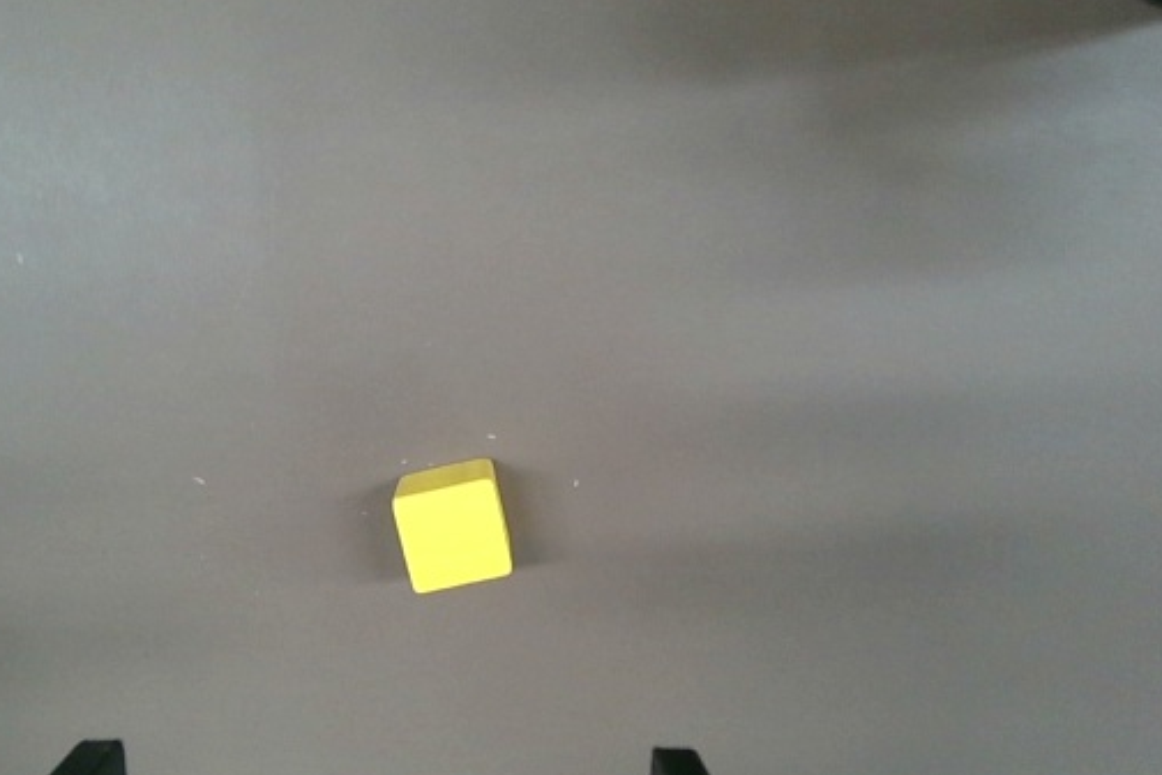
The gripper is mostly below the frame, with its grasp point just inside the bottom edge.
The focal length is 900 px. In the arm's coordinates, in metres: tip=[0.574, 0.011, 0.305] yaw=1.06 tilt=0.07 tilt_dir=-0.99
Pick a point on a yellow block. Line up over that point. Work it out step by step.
Yellow block: pixel (446, 508)
Where the gripper would land: (447, 454)
Offset right in the image ≈ 0.000 m
Offset up in the image ≈ -0.017 m
Image right, in the arm's axes = (cos(yaw), sin(yaw)) = (cos(1.06), sin(1.06)) = (0.489, 0.872)
Image up, in the arm's axes = (-sin(yaw), cos(yaw)) = (-0.872, 0.489)
Move = offset right × image right + offset up × image up = 0.000 × (0.489, 0.872) + (-0.017) × (-0.872, 0.489) = (0.015, -0.008) m
Target = tip + move = (0.574, 0.011) + (0.015, -0.008) = (0.589, 0.003) m
Length of the move = √(0.015² + (-0.008)²) = 0.017 m
Lined up to begin with (within 0.02 m)? 0.017 < 0.02, so yes
